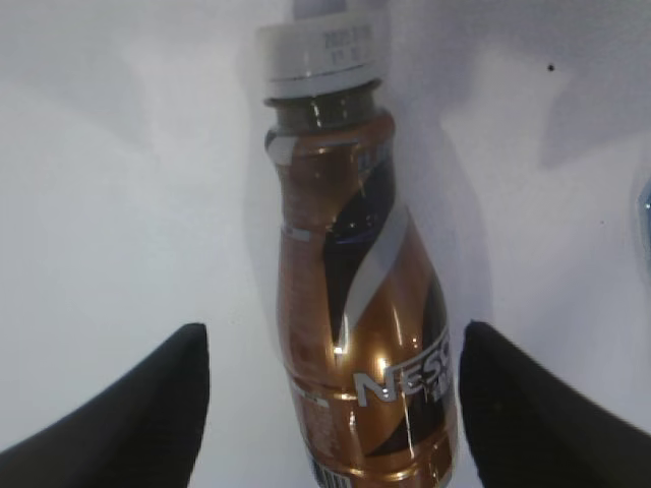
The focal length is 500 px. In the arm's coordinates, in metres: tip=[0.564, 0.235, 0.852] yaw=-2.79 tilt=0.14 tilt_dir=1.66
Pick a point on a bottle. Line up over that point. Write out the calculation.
Bottle: at (362, 320)
Spot straight below the gripper: (337, 299)
Gap right in the picture ~ 0.007 m
Gap up in the picture ~ -0.006 m
Picture right, in the arm's axes = (cos(yaw), sin(yaw)) = (cos(-2.79), sin(-2.79)) = (-0.939, -0.344)
Picture up, in the arm's axes = (-sin(yaw), cos(yaw)) = (0.344, -0.939)
Move = gap right * picture right + gap up * picture up = 0.007 * (-0.939, -0.344) + (-0.006) * (0.344, -0.939) = (-0.009, 0.003) m
New position = tip + move = (0.564, 0.235) + (-0.009, 0.003) = (0.555, 0.238) m
Distance to move = sqrt((-0.009)**2 + 0.003**2) = 0.009 m
Already lined up (within 0.02 m)? 0.009 < 0.02, so yes
